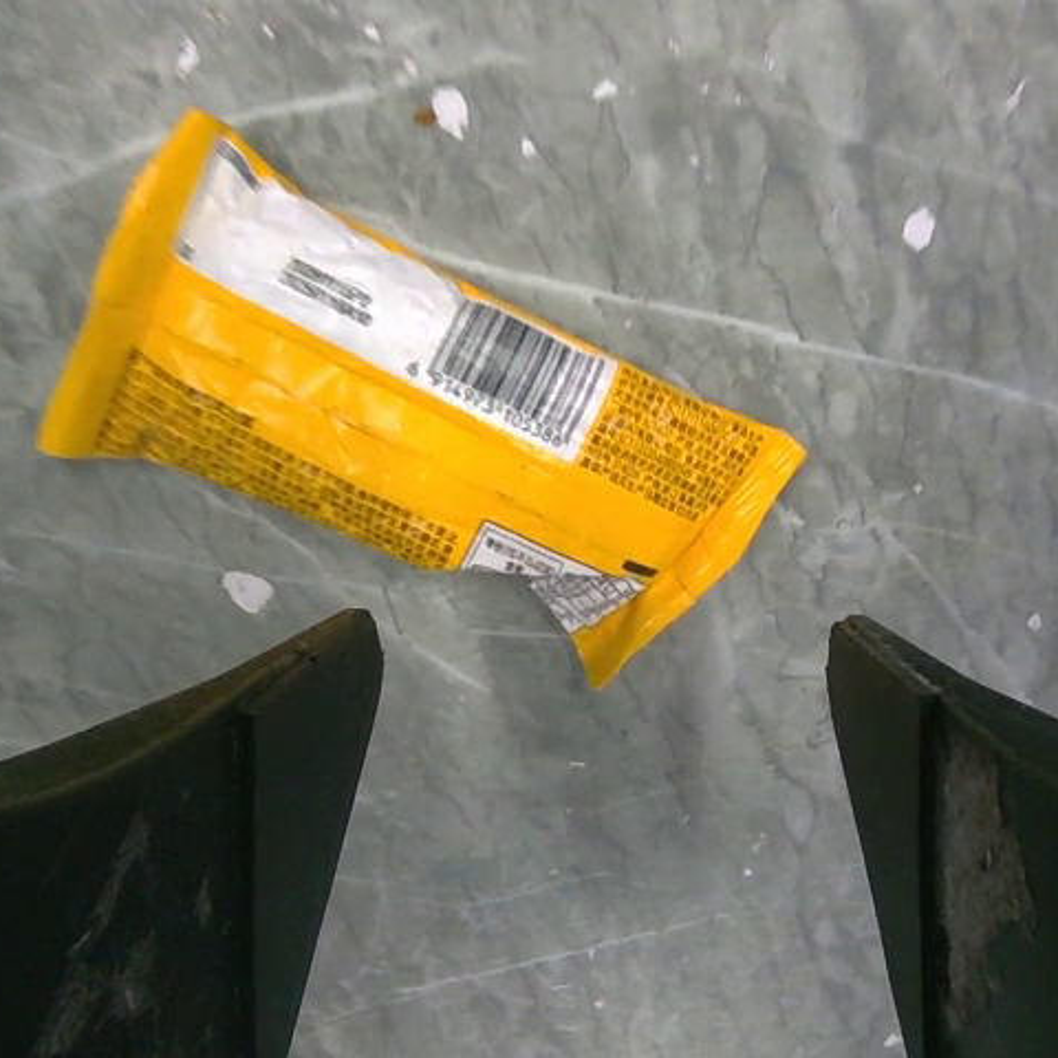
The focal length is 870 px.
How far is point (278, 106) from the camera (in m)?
0.157
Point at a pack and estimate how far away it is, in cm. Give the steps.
Location: (400, 397)
Opposite edges: (99, 268), (697, 599)
Span in the image = √((697 - 99)² + (599 - 268)²) = 683 px
Real span ≈ 12.5 cm
Depth = focal length × real span / span in the image = 870 × 12.5 / 683 = 15.9 cm
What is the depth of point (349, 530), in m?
0.164
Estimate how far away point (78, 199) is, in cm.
15.9
